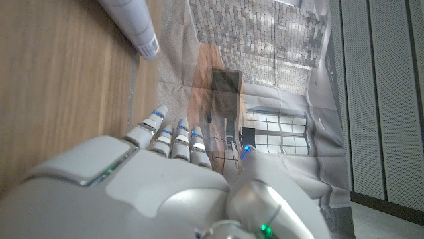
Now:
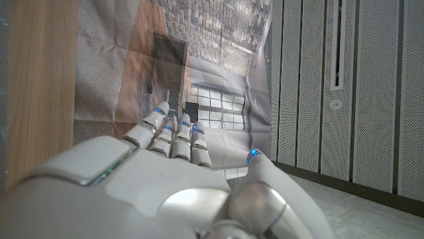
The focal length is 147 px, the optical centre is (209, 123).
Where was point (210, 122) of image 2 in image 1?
[268, 147]
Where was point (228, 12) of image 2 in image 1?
[280, 33]
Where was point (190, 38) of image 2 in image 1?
[243, 66]
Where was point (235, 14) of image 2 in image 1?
[288, 34]
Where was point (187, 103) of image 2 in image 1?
[243, 128]
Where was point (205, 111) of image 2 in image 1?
[262, 136]
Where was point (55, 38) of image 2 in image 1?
[149, 90]
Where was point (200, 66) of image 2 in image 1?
[255, 91]
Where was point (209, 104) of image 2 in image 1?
[266, 128]
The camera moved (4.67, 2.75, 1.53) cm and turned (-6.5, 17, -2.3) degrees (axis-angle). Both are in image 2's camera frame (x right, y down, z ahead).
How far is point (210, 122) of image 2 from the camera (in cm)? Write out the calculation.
In image 1: (268, 147)
Lens distortion: small
Without the rotation = (268, 147) rotated by (6.5, -17, 2.3) degrees = (221, 130)
Shift in x = 221 − 210 = 11 px
Pixels from centre = 221 − 209 = 12 px
Depth = (focal length × move right − pixels from centre × move ahead) ÷ shift = (147 × 4.67 − 12 × 1.53) ÷ 11 = (686.49 − 18.36) ÷ 11 = 668.13 ÷ 11 = 60.7 cm
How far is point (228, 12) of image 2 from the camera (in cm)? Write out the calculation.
In image 1: (280, 33)
Lens distortion: small, but non-square pixels can throw off triangulation
Estimated depth ≈ 66.8 cm
